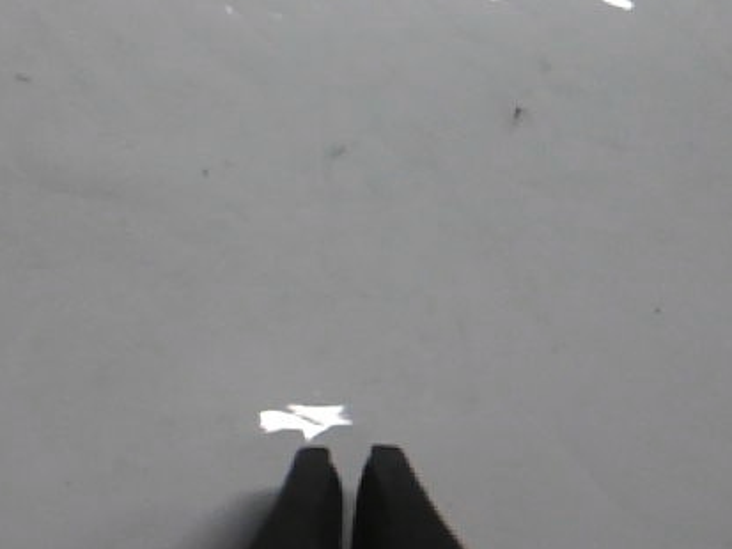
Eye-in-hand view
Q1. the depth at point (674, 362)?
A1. 14.5 cm.

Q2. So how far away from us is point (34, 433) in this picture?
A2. 12.9 cm.

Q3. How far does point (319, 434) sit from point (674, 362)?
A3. 5.9 cm.

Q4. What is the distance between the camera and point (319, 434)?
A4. 13.4 cm.

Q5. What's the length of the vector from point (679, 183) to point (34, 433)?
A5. 11.0 cm.

